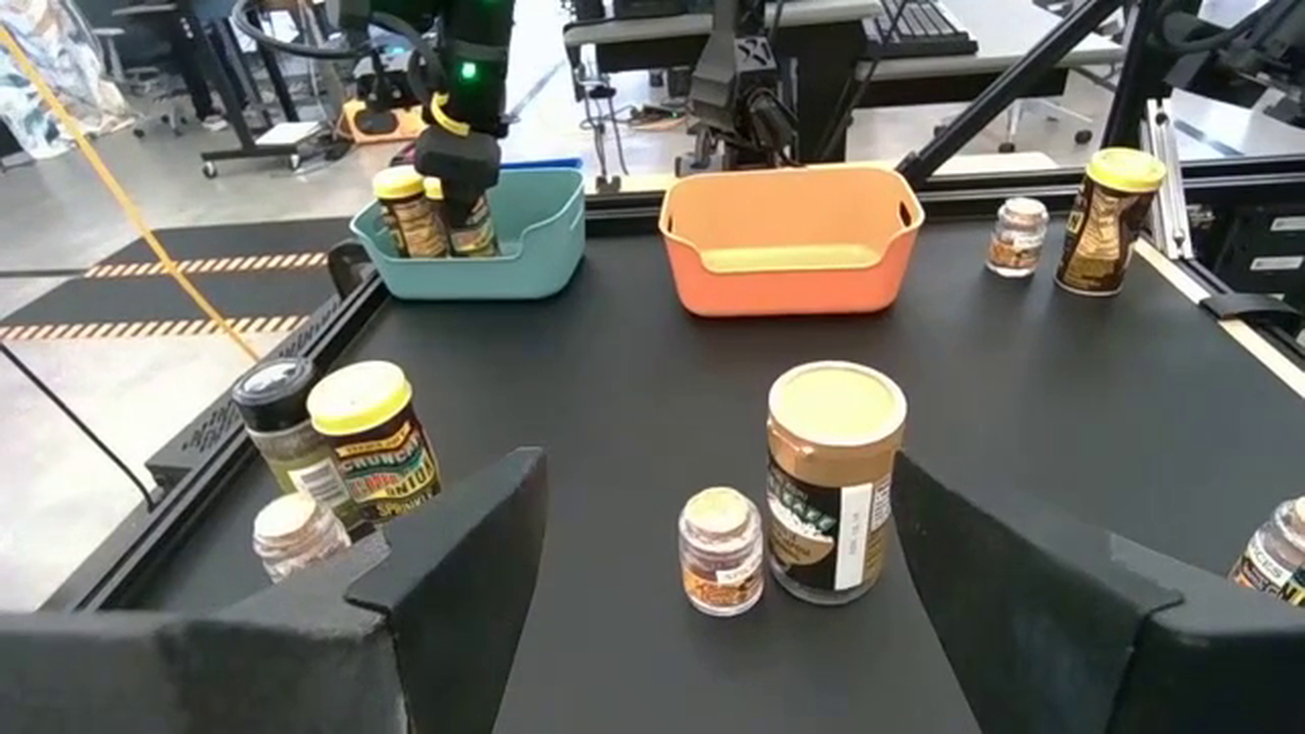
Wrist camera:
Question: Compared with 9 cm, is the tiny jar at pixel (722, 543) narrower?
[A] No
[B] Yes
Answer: [B] Yes

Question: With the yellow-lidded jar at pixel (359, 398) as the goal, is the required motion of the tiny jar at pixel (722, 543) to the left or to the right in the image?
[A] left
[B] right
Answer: [A] left

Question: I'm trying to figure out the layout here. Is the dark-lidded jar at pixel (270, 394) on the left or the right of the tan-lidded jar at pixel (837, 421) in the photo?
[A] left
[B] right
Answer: [A] left

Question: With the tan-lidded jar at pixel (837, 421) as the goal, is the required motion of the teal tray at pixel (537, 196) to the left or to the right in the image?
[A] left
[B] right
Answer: [B] right

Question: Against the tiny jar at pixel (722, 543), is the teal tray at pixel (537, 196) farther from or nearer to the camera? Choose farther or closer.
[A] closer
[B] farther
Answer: [B] farther

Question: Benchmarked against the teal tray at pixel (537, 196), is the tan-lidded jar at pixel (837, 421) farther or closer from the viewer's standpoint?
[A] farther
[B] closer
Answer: [B] closer

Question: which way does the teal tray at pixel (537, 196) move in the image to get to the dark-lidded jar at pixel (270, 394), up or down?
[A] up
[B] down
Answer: [B] down

